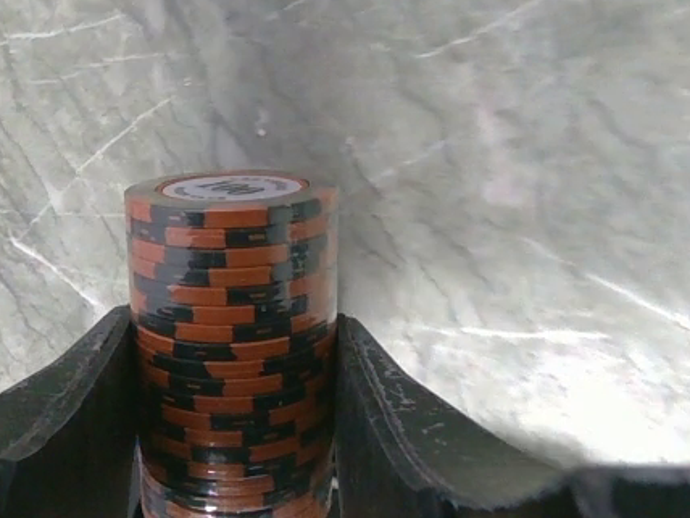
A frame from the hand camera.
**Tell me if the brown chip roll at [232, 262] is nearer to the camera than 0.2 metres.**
yep

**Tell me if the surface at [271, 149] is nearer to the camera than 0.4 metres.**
yep

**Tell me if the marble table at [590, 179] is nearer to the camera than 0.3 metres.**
yep

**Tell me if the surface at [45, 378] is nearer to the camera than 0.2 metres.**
yep

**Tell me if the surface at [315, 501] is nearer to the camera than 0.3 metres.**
yep

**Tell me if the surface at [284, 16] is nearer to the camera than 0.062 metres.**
nope

